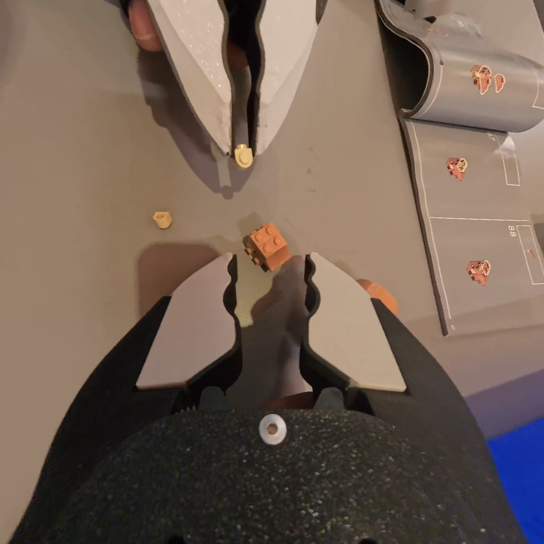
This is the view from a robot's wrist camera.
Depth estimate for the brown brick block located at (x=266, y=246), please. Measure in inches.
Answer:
5
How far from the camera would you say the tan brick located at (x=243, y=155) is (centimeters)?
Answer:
10
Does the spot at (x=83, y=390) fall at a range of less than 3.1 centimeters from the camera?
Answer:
no
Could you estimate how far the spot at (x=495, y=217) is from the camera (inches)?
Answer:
8
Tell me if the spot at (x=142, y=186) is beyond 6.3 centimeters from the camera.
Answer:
yes
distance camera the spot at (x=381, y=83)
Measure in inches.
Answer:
8
